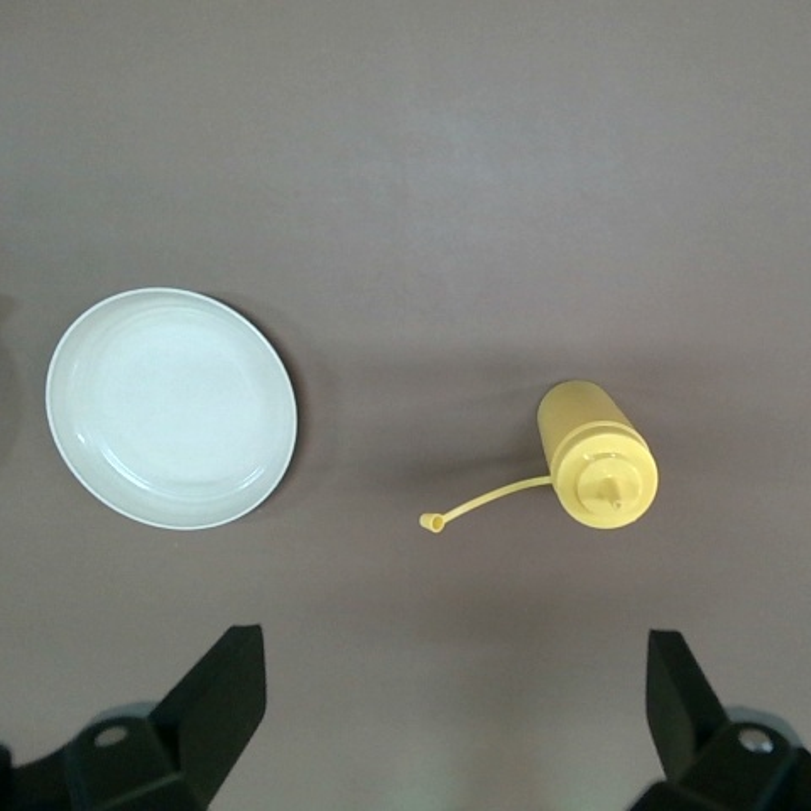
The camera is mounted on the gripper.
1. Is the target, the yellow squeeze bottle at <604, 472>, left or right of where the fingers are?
Right.
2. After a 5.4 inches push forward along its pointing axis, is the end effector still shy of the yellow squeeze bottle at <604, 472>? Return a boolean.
True
